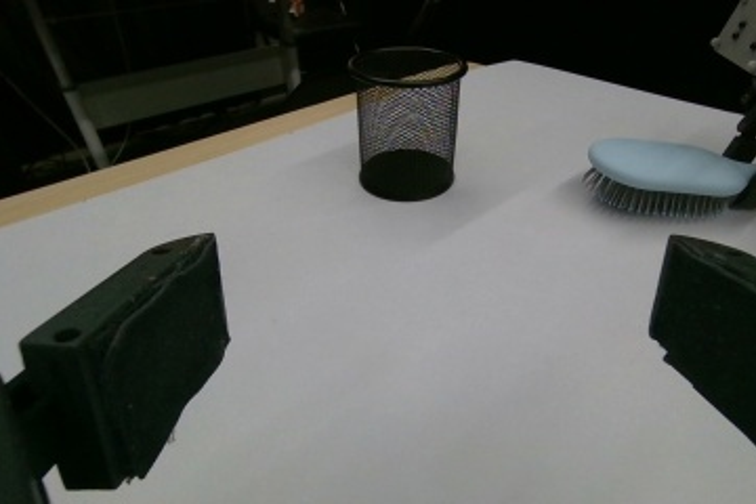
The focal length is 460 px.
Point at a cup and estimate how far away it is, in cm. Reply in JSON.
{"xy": [402, 179], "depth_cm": 36.3}
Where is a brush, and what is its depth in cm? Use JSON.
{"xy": [652, 177], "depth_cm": 34.1}
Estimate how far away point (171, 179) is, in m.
0.405
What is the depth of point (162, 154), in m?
0.488
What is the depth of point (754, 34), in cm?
28.9
